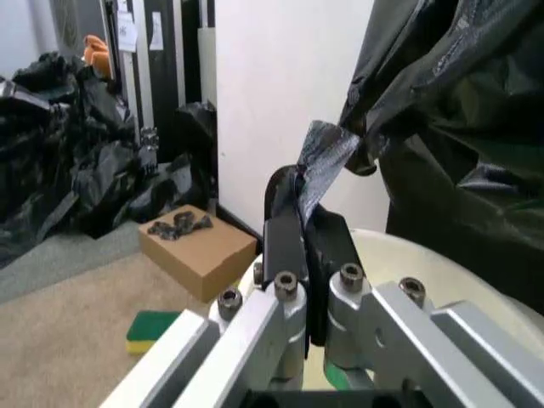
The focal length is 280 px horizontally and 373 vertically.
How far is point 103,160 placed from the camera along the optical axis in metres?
0.966

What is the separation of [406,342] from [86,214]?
1030 millimetres

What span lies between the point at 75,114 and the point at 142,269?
603 millimetres

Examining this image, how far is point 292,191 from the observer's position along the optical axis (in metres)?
0.134

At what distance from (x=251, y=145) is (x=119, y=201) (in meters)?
0.509

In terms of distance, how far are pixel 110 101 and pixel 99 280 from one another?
0.600m

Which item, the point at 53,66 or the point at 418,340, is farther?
the point at 53,66

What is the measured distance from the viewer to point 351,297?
8.7 cm

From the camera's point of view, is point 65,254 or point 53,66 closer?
point 65,254

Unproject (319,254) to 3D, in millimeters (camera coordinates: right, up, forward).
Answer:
(19, -14, 103)

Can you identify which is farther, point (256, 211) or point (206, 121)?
point (206, 121)

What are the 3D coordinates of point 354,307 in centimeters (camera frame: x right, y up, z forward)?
(2.6, -2.3, 8.4)

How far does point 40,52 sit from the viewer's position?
50.92 inches

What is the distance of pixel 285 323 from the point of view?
0.270ft

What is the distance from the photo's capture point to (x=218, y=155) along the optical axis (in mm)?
931

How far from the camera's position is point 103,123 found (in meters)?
1.039

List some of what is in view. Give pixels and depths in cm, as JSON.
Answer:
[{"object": "bag", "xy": [327, 153], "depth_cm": 13.2}]

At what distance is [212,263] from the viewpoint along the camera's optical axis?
681mm
